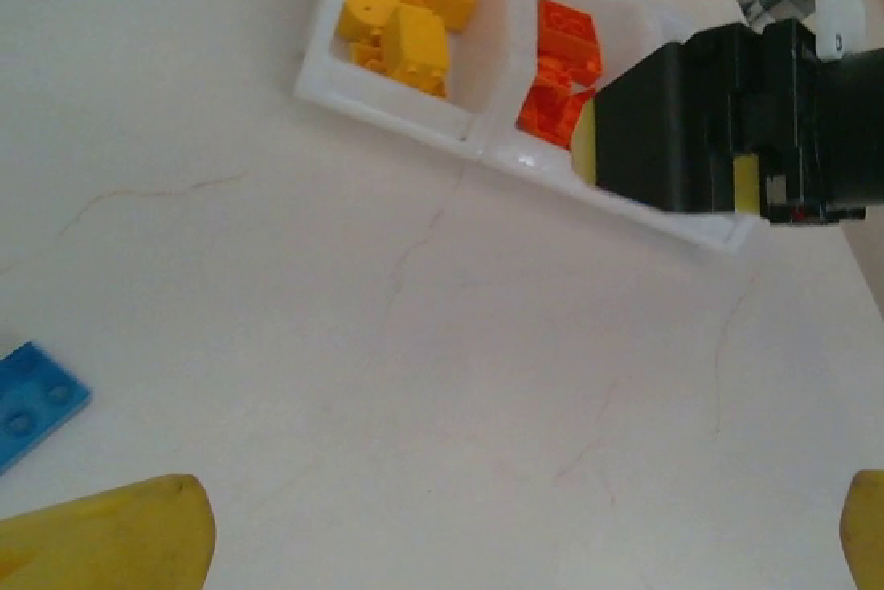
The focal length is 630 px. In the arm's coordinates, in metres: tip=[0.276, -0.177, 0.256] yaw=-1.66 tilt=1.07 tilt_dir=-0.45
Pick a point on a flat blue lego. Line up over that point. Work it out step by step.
Flat blue lego: pixel (32, 401)
Where the gripper would land: (223, 582)
Gap right in the picture: about -0.088 m
Gap up in the picture: about 0.060 m
Picture right, in the arm's axes = (cos(yaw), sin(yaw)) = (cos(-1.66), sin(-1.66)) = (-0.089, -0.996)
Picture up, in the arm's axes = (-sin(yaw), cos(yaw)) = (0.996, -0.089)
Move = gap right * picture right + gap up * picture up = -0.088 * (-0.089, -0.996) + 0.060 * (0.996, -0.089) = (0.068, 0.082) m
New position = tip + move = (0.276, -0.177) + (0.068, 0.082) = (0.344, -0.095) m
Length of the move = sqrt(0.068^2 + 0.082^2) = 0.107 m
Lined up already (within 0.02 m)? 0.107 >= 0.02, so no
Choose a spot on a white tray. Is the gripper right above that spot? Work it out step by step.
White tray: pixel (397, 111)
Where the gripper would land: (223, 582)
Gap right in the picture: about 0.037 m
Gap up in the picture: about 0.255 m
Picture right, in the arm's axes = (cos(yaw), sin(yaw)) = (cos(-1.66), sin(-1.66)) = (-0.089, -0.996)
Picture up, in the arm's axes = (-sin(yaw), cos(yaw)) = (0.996, -0.089)
Move = gap right * picture right + gap up * picture up = 0.037 * (-0.089, -0.996) + 0.255 * (0.996, -0.089) = (0.251, -0.060) m
New position = tip + move = (0.276, -0.177) + (0.251, -0.060) = (0.527, -0.237) m
Length of the move = sqrt(0.251^2 + (-0.060)^2) = 0.258 m
Lined up (within 0.02 m)? 0.258 >= 0.02, so no
